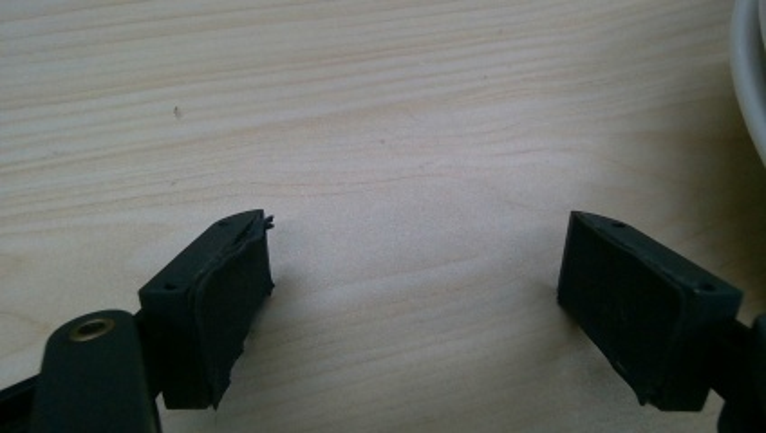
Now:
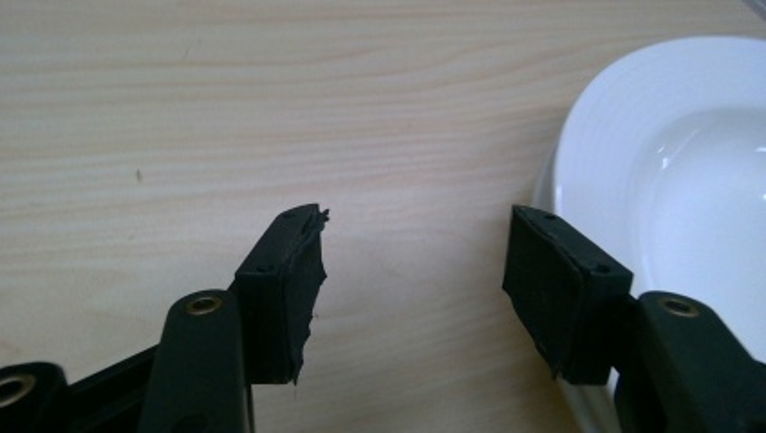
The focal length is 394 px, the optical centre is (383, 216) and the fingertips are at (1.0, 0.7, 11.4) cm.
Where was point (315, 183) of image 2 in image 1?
[393, 104]
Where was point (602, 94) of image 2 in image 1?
out of view
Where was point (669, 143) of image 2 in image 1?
out of view
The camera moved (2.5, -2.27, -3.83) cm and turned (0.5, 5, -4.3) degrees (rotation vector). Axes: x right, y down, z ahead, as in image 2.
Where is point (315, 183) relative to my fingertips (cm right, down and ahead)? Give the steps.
In image 1: (393, 104)
Lens distortion: small
Without the rotation = (393, 104) rotated by (-0.5, -5, 4.3) degrees = (367, 107)
Parallax in y = 107 - 183 = -76 px
Pixels from centre = 107 - 216 = -109 px
Depth = (focal length * move down - pixels from centre * move ahead) / parallax = (394 * (-2.27) - (-109) * (-3.83)) / (-76) = (-894.38 - 417.47) / (-76) = -1311.85 / (-76) = 17.3 cm
Right of the camera = (x - centre x) * depth / focal length = (315 - 383) * 17.3 / 394 = -3.0 cm
Down from the camera = (y - centre y) * depth / focal length = (183 - 216) * 17.3 / 394 = -1.4 cm
From the fingertips = (right, down, depth) - fingertips = (-3.0, -1.4, 17.3) - (1.0, 0.7, 11.4) = (-4.0, -2.1, 5.9) cm
Would closing now pinch that exact spot? no
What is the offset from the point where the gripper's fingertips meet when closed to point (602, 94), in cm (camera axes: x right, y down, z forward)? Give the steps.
In image 1: out of view, so can't triangulate
Depth ~ 15.6 cm
Right of the camera = (x - centre x) * depth / focal length = (602 - 383) * 15.6 / 394 = 8.7 cm
Down from the camera = (y - centre y) * depth / focal length = (94 - 216) * 15.6 / 394 = -4.8 cm
From the fingertips = (right, down, depth) - fingertips = (8.7, -4.8, 15.6) - (1.0, 0.7, 11.4) = (7.7, -5.5, 4.2) cm
Would closing now pinch that exact spot? no
